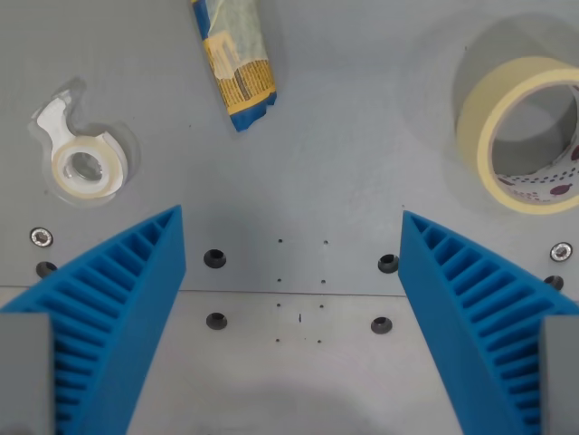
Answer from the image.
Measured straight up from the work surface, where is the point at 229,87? 0.031 m
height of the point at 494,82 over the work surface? 0.018 m
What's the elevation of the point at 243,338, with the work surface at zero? 0.000 m
